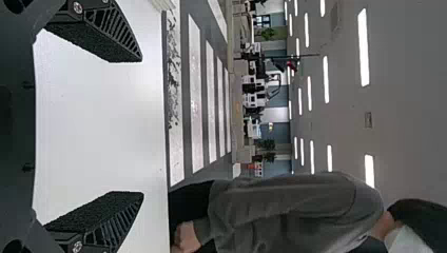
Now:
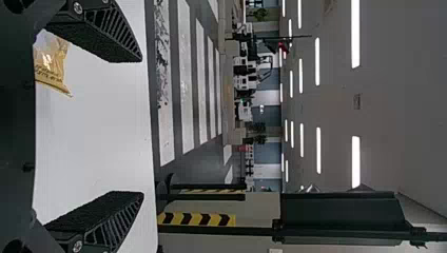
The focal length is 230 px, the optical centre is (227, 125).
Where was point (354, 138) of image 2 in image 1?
[367, 157]
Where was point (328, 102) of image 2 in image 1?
[338, 120]
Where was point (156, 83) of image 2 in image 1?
[167, 104]
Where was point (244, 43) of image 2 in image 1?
[252, 62]
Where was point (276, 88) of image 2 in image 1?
[285, 105]
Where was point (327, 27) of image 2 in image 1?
[335, 45]
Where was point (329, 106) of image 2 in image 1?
[339, 124]
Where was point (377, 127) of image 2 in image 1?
[391, 145]
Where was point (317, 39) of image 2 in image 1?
[325, 57]
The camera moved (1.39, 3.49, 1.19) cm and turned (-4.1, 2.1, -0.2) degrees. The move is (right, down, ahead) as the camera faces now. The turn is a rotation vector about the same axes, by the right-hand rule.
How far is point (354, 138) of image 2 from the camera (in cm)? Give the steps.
Match in image 1: (367, 157)
Lens distortion: small
Without the rotation = (367, 157) rotated by (4.1, -2.1, 0.2) degrees = (355, 140)
Shift in y = 140 − 138 = 2 px, too small to triangulate
Estimated depth ≈ 389.1 cm
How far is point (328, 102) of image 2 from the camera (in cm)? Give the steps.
Match in image 1: (338, 120)
Lens distortion: small
Without the rotation = (338, 120) rotated by (4.1, -2.1, 0.2) degrees = (328, 104)
Shift in y = 104 − 102 = 2 px, too small to triangulate
Estimated depth ≈ 540.4 cm
